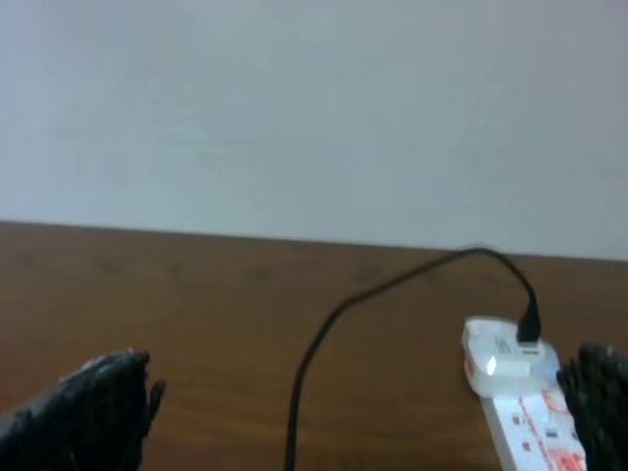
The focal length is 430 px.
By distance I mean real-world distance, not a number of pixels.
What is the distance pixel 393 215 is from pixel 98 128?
1.400 ft

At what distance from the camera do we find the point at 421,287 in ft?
1.714

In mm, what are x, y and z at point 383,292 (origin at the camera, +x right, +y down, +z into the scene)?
(86, 69, 514)

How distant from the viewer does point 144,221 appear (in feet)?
2.161

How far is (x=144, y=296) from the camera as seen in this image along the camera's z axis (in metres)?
0.509

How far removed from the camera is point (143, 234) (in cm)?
66.1

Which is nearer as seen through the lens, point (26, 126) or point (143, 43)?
point (143, 43)

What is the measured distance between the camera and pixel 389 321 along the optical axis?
46.2 centimetres

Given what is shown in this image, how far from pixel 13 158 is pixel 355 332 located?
0.555 metres

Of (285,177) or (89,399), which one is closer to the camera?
(89,399)

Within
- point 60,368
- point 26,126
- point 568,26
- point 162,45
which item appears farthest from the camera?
point 26,126

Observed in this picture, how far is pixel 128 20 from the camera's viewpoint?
1.787ft

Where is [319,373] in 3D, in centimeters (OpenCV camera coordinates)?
(0.6, 12.7, 39.1)

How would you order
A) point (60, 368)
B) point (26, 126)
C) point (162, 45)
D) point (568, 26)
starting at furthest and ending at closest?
point (26, 126) → point (162, 45) → point (568, 26) → point (60, 368)

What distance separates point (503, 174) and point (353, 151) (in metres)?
0.209

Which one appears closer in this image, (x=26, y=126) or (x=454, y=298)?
(x=454, y=298)

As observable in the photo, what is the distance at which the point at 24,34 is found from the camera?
0.566 metres

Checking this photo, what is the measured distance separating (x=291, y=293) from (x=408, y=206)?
218 mm

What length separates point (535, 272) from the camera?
1.825ft

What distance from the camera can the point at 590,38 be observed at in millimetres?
484

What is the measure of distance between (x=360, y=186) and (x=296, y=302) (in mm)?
201

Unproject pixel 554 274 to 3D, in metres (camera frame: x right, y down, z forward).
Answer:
(0.328, 0.053, 0.553)

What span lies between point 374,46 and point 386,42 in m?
0.015
